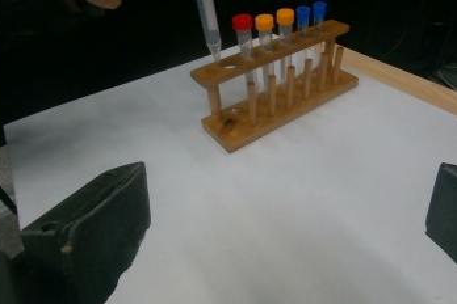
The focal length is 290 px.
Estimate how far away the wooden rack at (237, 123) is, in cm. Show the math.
Physical size ≈ 9.2 cm
Edge pixels: (266, 51), (292, 119)
Apparent size = √((292 − 266)² + (119 − 51)²) = 73 px
Distance = focal length × physical size ÷ apparent size = 290 × 9.2 ÷ 73 = 36.5 cm
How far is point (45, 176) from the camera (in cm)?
33.2
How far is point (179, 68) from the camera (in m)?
0.513
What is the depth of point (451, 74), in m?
1.640
